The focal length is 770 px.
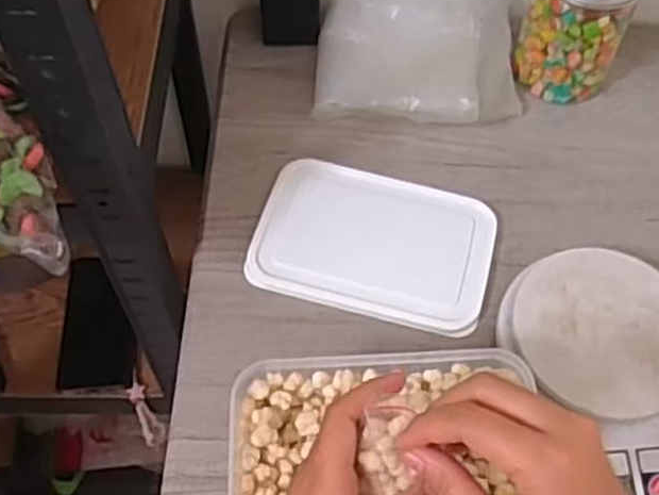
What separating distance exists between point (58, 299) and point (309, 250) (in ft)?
1.388

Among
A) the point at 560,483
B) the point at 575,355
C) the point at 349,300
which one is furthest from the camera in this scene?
the point at 349,300

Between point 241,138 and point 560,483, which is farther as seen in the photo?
point 241,138

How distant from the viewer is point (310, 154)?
2.230 ft

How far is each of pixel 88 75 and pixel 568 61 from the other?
0.423 m

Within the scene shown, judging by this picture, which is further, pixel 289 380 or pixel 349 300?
pixel 349 300

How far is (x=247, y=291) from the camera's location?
1.972 ft

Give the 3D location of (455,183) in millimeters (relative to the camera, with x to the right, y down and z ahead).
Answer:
(111, -56, 662)

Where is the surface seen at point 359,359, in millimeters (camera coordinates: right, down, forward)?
(20, 70, 482)

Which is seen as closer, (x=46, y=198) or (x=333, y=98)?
(x=46, y=198)

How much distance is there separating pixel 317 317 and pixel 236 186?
0.458 ft

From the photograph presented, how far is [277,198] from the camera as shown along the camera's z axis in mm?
628

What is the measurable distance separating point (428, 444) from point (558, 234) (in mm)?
369

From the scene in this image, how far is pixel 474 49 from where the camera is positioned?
2.270 feet

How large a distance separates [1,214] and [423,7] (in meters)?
0.422

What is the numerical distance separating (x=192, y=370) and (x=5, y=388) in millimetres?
375

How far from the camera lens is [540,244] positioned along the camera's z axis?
0.630m

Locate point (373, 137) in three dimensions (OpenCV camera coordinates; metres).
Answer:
(0.040, -0.098, 0.683)

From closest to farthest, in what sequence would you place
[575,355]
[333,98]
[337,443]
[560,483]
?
[560,483], [337,443], [575,355], [333,98]

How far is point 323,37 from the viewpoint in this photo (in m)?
0.724

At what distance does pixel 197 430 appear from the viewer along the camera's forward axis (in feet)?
1.769

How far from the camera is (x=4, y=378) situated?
851 mm

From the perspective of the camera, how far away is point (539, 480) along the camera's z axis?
279mm
